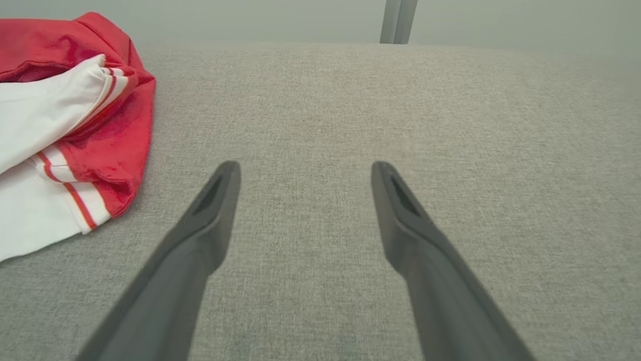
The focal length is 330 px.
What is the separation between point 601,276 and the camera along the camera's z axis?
0.191 metres

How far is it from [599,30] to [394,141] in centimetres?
81.7

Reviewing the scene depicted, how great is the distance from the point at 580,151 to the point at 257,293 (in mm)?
259

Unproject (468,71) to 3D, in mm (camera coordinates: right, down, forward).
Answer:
(159, -118, 358)

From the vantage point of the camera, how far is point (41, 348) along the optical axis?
0.484ft

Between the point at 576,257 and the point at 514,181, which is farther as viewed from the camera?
the point at 514,181

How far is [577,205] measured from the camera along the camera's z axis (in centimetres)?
22.2

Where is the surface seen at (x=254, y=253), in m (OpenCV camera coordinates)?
(-0.036, 0.041, 0.186)

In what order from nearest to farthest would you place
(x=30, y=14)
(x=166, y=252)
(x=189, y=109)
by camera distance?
(x=166, y=252) → (x=189, y=109) → (x=30, y=14)

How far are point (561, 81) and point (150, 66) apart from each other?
441 mm

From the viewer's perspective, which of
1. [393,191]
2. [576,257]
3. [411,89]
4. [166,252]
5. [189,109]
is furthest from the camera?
[411,89]

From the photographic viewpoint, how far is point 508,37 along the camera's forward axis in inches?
29.58

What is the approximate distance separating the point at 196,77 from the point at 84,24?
0.339 ft

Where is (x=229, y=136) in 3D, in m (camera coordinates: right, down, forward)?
(-0.070, -0.034, 0.250)

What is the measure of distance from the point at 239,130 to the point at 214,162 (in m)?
0.040

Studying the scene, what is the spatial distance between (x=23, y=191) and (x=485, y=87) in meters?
0.391

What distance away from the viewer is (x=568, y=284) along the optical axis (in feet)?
0.613

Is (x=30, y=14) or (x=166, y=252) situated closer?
(x=166, y=252)

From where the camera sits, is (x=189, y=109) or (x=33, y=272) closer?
(x=33, y=272)

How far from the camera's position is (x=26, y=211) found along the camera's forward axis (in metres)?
0.188

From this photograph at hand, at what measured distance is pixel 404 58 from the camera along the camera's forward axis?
1.250 feet

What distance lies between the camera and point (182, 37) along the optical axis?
2.275 feet

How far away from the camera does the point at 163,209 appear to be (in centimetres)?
20.1
